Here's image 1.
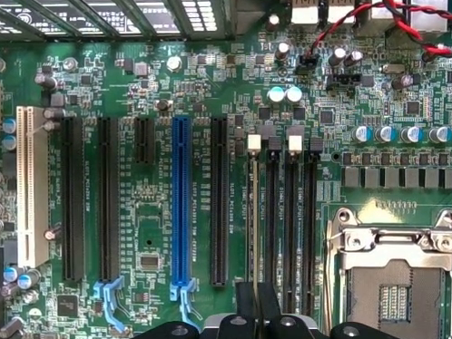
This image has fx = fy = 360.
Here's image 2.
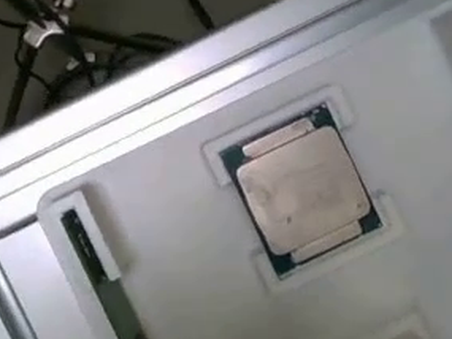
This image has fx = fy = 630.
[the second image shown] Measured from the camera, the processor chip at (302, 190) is 24.0 cm away.
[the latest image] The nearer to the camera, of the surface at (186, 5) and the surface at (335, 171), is the surface at (335, 171).
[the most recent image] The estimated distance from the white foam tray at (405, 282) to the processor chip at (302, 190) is 6.0 cm.
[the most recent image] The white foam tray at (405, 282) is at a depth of 25.9 cm.
